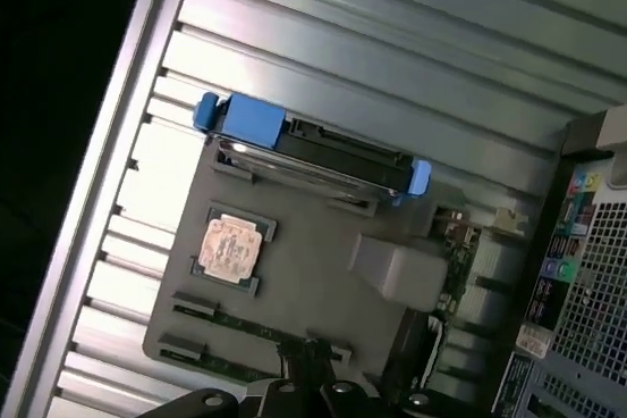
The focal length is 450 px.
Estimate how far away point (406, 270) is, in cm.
22.5
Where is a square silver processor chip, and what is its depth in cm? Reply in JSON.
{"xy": [231, 241], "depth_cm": 34.6}
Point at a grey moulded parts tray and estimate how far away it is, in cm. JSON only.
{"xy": [217, 326], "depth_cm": 36.1}
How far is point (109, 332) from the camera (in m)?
0.37
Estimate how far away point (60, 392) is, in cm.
37.1
